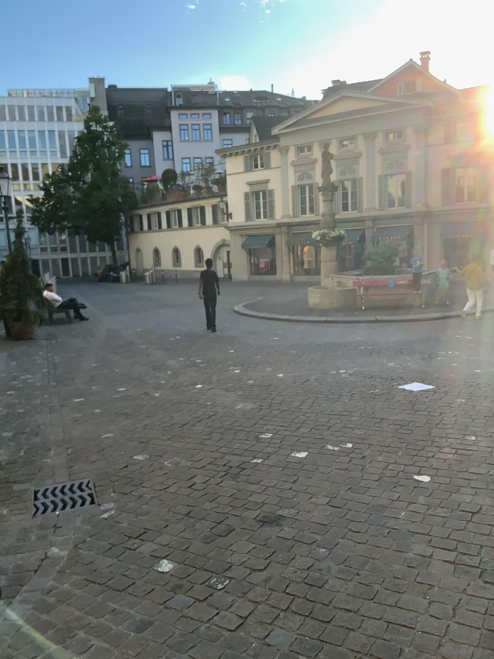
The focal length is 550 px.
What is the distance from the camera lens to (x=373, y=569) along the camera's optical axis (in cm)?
240

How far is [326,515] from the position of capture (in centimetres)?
293

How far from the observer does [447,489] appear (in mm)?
3193

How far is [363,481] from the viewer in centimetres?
336

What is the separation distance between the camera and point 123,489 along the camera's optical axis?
3.45 meters

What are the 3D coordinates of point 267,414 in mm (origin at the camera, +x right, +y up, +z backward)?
(194, -824, -4934)

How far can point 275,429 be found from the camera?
177 inches

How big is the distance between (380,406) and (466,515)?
6.81 feet

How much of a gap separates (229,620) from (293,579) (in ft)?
1.21

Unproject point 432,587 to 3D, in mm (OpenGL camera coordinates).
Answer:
(762, -1082, -2256)

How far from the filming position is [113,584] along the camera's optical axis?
93.5 inches

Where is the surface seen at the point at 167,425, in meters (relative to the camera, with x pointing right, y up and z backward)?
(-0.68, -0.88, -4.75)

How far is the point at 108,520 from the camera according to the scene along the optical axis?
303 cm

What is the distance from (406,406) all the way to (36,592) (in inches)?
136

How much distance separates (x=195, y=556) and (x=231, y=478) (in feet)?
3.10

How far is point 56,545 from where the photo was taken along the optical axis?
9.05 ft
